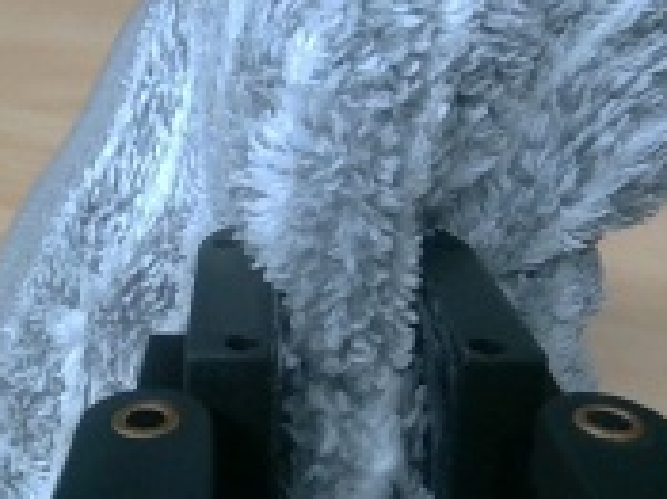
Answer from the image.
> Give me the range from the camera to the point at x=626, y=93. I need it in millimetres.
101 mm.
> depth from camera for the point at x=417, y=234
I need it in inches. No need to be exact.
4 in.
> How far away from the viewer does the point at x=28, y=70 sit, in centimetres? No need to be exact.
45 cm.
